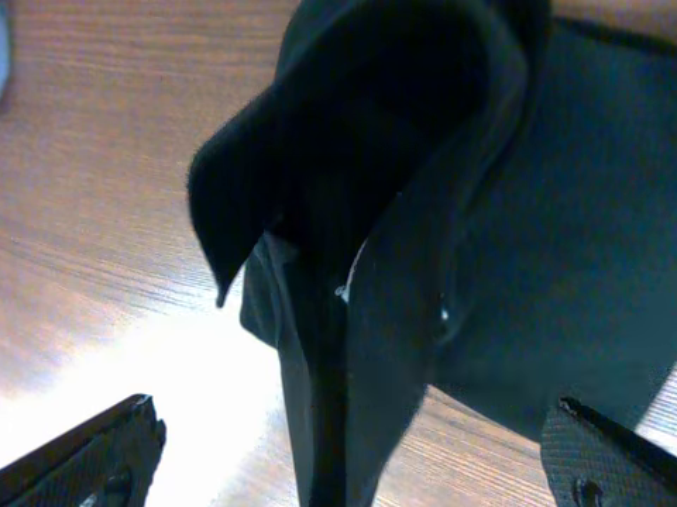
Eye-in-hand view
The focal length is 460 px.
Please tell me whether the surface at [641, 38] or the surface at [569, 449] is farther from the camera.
the surface at [641, 38]
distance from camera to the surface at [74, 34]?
32 centimetres
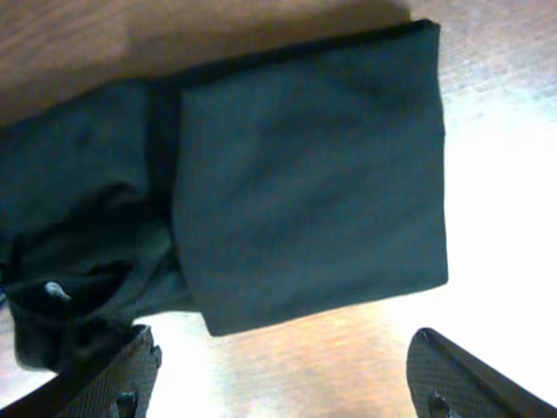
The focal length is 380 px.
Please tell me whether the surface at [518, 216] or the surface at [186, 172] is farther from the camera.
the surface at [518, 216]
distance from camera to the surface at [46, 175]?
24 centimetres
